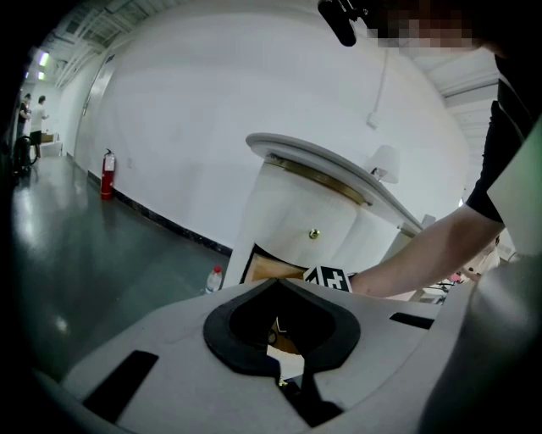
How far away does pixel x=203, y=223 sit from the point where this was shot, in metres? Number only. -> 0.82
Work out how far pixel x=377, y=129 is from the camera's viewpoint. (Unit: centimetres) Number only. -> 61
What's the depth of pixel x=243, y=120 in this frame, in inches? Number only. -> 25
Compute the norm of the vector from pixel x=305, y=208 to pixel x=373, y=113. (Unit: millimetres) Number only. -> 920
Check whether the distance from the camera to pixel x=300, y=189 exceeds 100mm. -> yep
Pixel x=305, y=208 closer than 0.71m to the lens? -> yep
